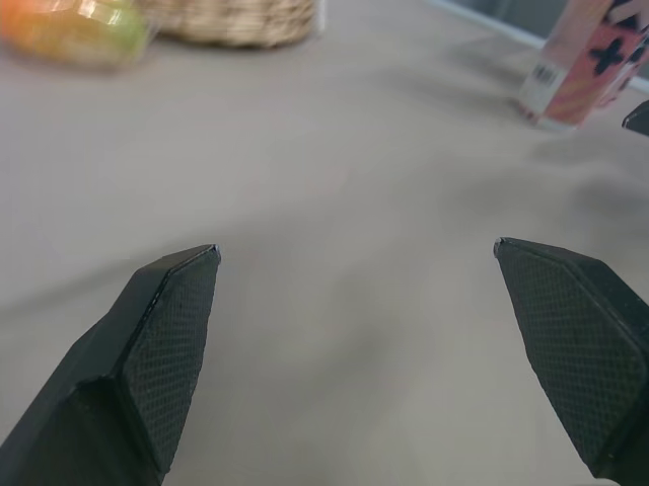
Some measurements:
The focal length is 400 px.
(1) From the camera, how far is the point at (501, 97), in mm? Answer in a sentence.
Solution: The point at (501, 97) has a depth from the camera of 415 mm.
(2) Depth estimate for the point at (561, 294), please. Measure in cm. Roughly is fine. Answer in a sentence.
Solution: The distance from the camera to the point at (561, 294) is 8 cm.
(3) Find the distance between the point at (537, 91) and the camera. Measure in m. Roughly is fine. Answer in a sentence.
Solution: From where the picture was taken, the point at (537, 91) is about 0.37 m away.
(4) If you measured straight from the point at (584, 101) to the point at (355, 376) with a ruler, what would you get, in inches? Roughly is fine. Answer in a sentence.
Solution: The vector from the point at (584, 101) to the point at (355, 376) has a length of 14 in.
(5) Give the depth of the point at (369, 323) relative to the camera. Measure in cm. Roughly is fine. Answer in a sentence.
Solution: The distance between the lens and the point at (369, 323) is 16 cm.
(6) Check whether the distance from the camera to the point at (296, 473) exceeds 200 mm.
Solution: no
